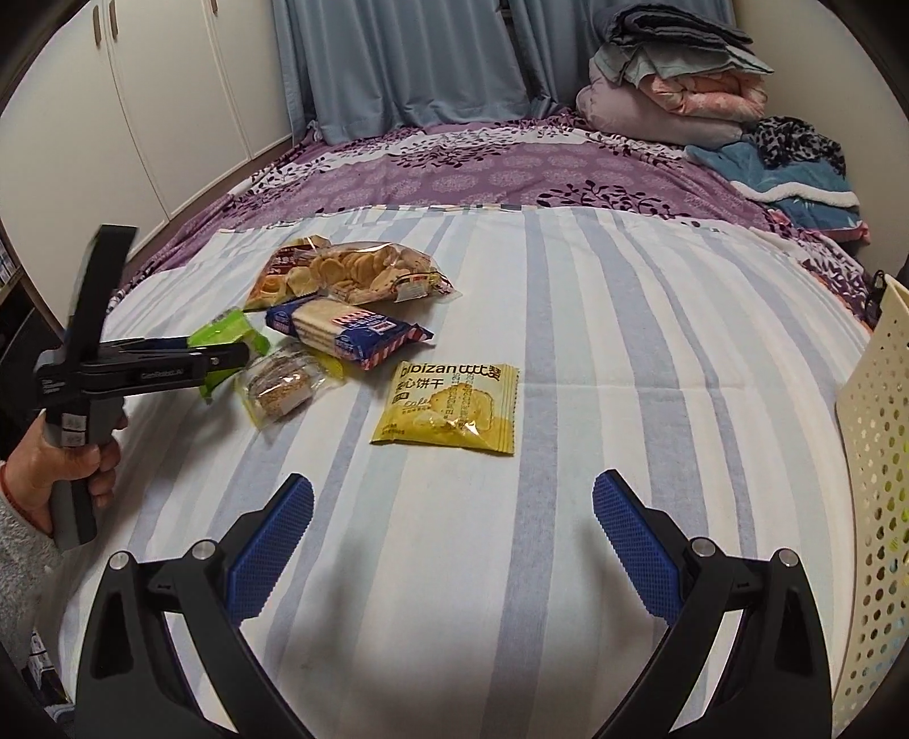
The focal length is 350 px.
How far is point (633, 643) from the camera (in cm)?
9.3
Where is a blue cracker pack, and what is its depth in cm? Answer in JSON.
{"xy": [364, 337], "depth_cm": 19.6}
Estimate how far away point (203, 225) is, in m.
0.774
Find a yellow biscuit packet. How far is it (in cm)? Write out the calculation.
Pixel: (437, 403)
Endpoints: (387, 399), (515, 410)
Apparent size = √((515 − 387)² + (410 − 399)²) = 128 px
Actual size ≈ 6.9 cm
Depth = focal length × actual size / apparent size = 350 × 6.9 / 128 = 18.9 cm
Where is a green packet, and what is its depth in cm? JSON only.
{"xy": [232, 327], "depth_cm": 23.8}
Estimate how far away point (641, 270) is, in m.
0.261
